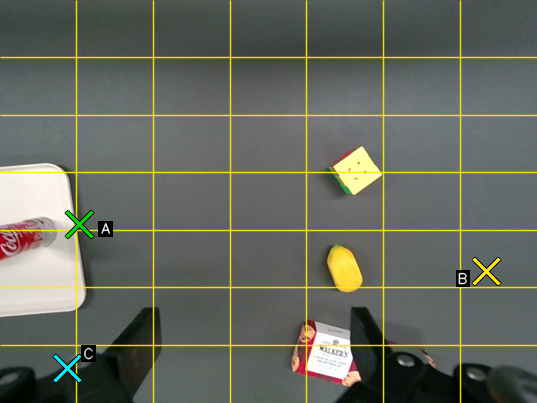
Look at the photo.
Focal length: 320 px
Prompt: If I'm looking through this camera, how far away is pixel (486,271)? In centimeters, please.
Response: 58.6 centimetres

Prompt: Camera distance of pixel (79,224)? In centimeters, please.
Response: 57.6 centimetres

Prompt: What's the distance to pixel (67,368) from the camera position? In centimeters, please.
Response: 9.5 centimetres

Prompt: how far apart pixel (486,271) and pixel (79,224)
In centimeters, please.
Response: 74.3 centimetres

